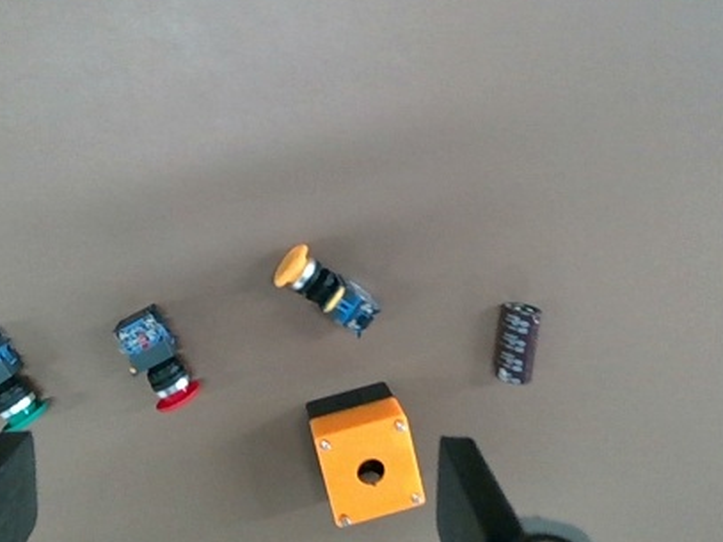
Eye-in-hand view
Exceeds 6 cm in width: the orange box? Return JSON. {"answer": true}
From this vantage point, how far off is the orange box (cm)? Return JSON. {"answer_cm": 51.9}
